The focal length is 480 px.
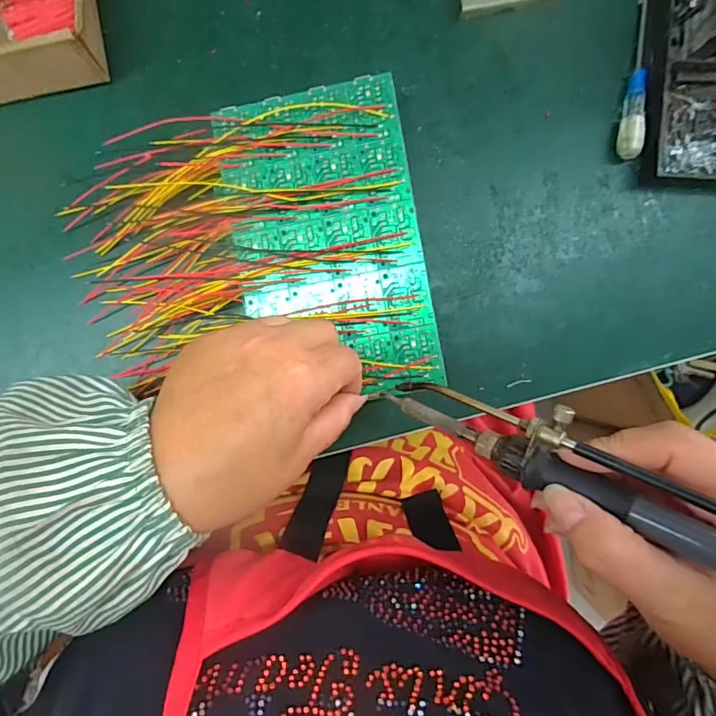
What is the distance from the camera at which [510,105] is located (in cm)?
31.1

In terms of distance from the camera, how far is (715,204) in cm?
32.3

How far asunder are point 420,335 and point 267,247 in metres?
0.099

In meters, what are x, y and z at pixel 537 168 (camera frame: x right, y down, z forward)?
(0.112, -0.123, 0.317)

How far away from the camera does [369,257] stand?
10.43 inches

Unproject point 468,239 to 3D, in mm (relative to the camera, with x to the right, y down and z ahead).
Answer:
(68, -78, 314)

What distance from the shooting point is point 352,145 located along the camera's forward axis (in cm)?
26.2

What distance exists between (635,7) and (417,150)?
6.44 inches

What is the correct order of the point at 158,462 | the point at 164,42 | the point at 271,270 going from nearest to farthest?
the point at 158,462
the point at 271,270
the point at 164,42

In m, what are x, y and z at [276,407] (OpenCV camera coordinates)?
(-0.034, 0.019, 0.187)

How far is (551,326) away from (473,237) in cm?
7.6

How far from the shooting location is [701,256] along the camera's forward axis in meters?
0.329

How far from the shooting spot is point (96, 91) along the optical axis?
292 millimetres

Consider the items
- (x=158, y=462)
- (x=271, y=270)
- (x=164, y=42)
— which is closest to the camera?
(x=158, y=462)

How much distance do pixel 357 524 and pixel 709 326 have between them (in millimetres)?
259

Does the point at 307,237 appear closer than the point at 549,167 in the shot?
Yes

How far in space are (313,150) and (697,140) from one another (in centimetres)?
24.1

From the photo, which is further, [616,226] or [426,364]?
[616,226]

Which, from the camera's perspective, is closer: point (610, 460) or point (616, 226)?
point (610, 460)

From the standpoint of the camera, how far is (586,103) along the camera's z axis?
316 mm

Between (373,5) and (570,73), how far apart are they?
0.133 m

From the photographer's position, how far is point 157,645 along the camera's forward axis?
186 millimetres

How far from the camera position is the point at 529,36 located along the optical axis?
0.311m
